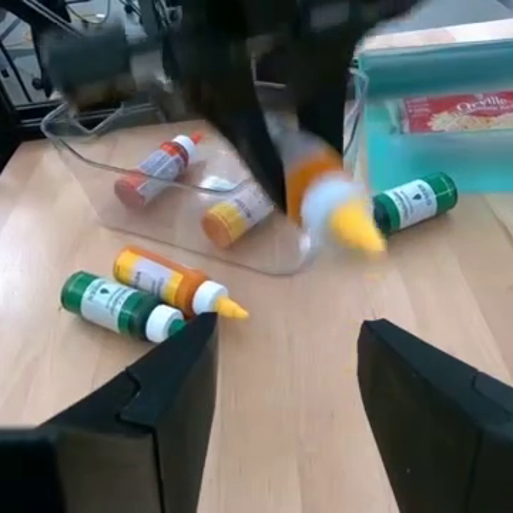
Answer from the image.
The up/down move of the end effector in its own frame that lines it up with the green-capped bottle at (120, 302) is 9.6 cm down.
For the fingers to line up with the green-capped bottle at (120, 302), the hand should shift 10.5 cm left.
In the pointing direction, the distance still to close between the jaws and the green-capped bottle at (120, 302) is 20.8 cm.
